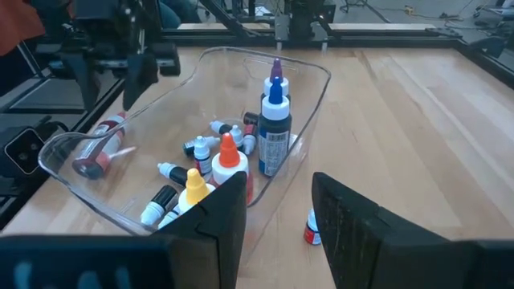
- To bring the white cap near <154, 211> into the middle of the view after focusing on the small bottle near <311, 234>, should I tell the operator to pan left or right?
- left
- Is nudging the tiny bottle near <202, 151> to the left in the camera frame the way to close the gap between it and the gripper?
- no
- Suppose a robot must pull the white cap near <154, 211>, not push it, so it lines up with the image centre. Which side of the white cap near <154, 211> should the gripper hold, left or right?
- right
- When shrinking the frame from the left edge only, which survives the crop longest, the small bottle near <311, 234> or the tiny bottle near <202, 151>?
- the small bottle
